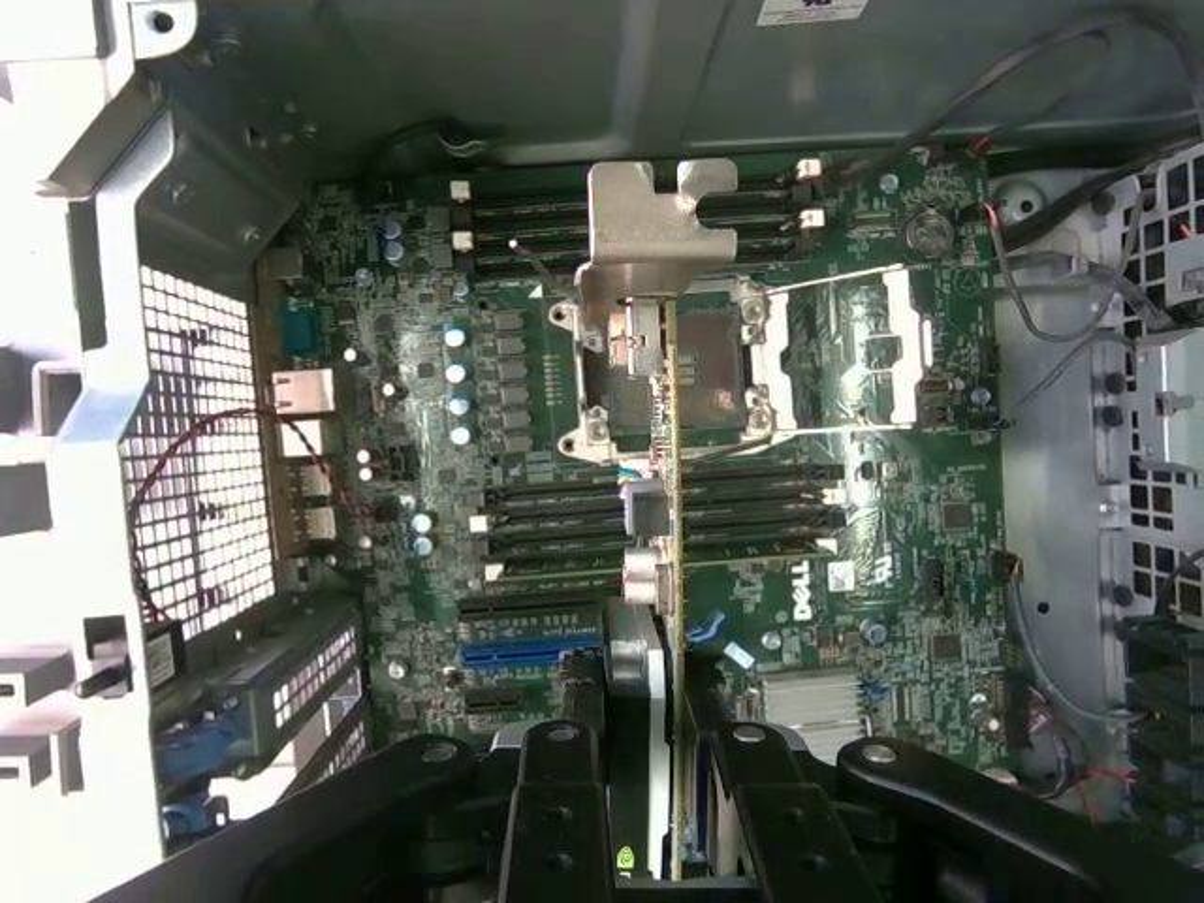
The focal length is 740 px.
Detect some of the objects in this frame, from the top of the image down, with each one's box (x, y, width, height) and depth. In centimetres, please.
1. green motherboard: [280, 154, 725, 614], 31.8 cm
2. silver heatsink: [764, 670, 105, 94], 32.4 cm

